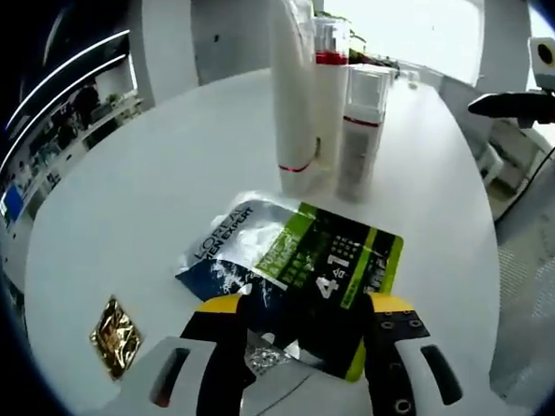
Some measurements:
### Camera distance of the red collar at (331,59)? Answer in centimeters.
13.0 cm

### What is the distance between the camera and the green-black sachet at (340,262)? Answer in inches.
5.3 in

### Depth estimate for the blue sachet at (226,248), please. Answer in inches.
6.0 in

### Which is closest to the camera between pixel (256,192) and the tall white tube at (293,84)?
the tall white tube at (293,84)

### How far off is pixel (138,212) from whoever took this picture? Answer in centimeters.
20.3 cm

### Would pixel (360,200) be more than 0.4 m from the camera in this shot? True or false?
false

